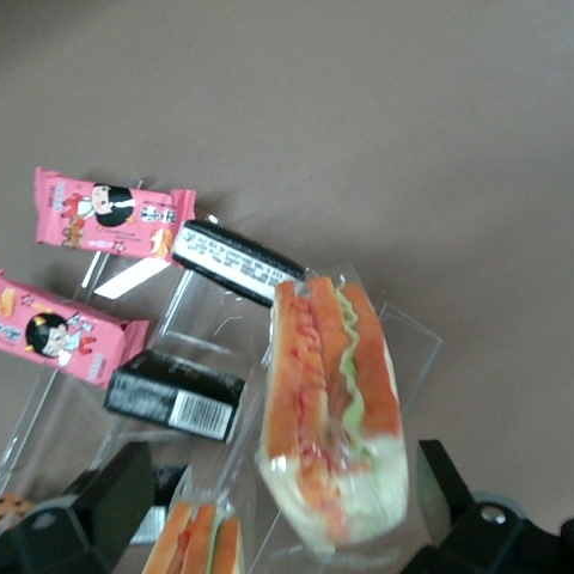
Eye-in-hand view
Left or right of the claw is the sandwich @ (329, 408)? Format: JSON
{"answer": "right"}

